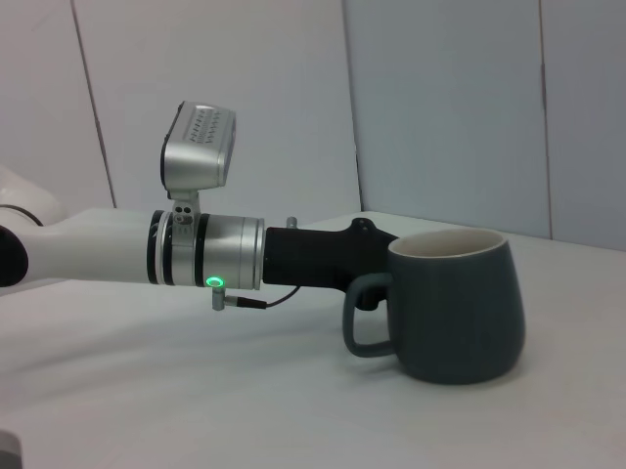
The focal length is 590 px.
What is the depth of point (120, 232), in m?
0.447
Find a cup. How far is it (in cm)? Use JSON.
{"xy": [455, 310], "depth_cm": 38.7}
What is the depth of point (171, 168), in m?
0.408
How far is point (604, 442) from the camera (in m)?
0.314
